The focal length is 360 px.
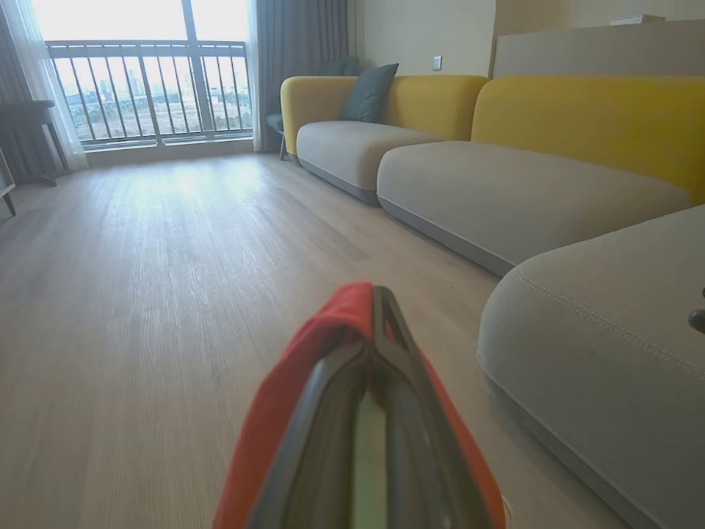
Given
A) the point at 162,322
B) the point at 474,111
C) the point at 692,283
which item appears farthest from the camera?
the point at 474,111

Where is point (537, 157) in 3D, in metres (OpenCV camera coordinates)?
(0.702, -0.407, 1.308)

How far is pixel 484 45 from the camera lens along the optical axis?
2.020m

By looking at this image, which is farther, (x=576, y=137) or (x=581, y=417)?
(x=576, y=137)

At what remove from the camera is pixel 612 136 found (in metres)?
1.177

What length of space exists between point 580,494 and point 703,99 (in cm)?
113.4

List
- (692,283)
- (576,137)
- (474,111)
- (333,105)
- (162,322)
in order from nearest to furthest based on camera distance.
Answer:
1. (692,283)
2. (162,322)
3. (576,137)
4. (474,111)
5. (333,105)

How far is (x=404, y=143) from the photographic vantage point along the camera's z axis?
6.011 ft

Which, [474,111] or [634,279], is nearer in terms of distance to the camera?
[634,279]

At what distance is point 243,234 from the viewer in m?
1.704

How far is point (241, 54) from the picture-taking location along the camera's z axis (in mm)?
3410

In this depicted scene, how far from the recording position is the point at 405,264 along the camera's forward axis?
1.368 metres

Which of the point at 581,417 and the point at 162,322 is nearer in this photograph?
the point at 581,417

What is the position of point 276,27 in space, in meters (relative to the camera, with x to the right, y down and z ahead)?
(-0.673, -2.089, 3.131)

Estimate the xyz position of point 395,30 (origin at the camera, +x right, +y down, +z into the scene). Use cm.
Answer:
(33.2, -184.0, 273.5)

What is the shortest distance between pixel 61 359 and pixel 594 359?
4.010 feet

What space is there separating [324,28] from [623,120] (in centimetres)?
297.8

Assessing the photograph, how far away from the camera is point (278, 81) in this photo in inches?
131.46

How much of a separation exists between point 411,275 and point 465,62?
5.457 feet

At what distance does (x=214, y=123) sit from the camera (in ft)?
11.636

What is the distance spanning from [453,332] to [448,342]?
0.050m

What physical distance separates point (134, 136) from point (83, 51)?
72.1cm

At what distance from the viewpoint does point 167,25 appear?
308.5 cm
